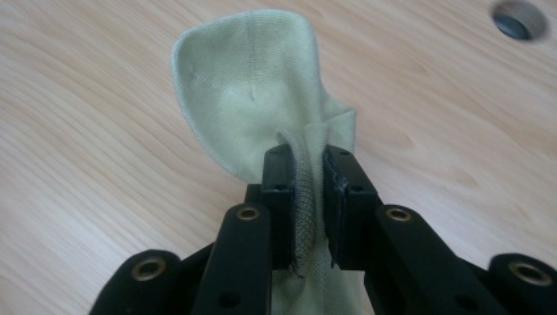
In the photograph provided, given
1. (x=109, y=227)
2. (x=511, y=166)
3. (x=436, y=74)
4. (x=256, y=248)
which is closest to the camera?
(x=256, y=248)

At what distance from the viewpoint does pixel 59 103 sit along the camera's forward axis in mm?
204

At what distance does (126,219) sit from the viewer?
0.584 feet

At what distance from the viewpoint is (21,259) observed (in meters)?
0.168

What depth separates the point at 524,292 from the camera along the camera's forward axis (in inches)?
2.06

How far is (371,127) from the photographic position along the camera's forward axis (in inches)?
8.22

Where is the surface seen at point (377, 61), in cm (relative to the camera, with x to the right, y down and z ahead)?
(8.1, -7.8, 23.0)

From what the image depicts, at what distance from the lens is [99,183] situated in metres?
0.185

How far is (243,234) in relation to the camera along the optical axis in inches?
2.54

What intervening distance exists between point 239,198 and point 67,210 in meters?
0.108

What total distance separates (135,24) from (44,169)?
0.429 feet

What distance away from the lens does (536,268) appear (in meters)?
0.057

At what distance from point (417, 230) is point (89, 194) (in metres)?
0.193

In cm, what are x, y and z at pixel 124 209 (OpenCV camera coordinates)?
(-9.8, 3.3, 18.0)

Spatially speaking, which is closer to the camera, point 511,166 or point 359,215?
point 359,215

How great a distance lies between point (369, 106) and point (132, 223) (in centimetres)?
18.3

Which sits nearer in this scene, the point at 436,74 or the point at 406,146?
the point at 406,146
